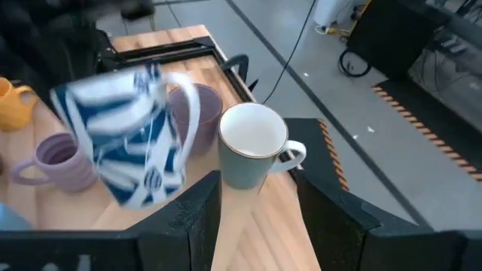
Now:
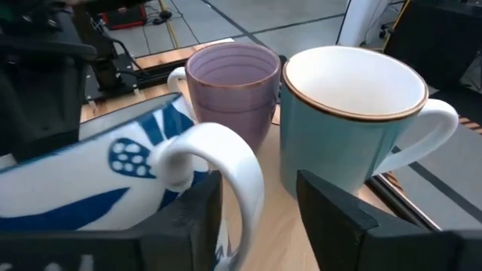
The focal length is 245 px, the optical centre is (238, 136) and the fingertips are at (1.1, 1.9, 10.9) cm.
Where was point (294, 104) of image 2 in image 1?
[222, 144]
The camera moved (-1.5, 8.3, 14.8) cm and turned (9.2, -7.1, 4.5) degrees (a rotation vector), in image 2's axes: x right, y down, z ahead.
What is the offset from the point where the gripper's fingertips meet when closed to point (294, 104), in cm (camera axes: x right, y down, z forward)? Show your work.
In image 1: (222, 144)
Lens distortion: small
With the camera's turn undone = (222, 144) rotated by (-9.2, 7.1, -4.5) degrees = (255, 184)
Parallax in y = 184 - 104 = 80 px
Pixels from centre = 184 - 136 = 48 px
Depth = (focal length · move down - pixels from centre · move ahead) / parallax = (245 · 8.3 - 48 · 14.8) / 80 = (2033.5 - 710.4) / 80 = 1323.1 / 80 = 16.5 cm
Right of the camera = (x - centre x) · depth / focal length = (294 - 238) · 16.5 / 245 = 3.8 cm
Down from the camera = (y - centre y) · depth / focal length = (104 - 136) · 16.5 / 245 = -2.2 cm
From the fingertips = (right, down, depth) - fingertips = (3.8, -2.2, 16.5) - (1.1, 1.9, 10.9) = (2.7, -4.1, 5.6) cm
Between the fingers? no
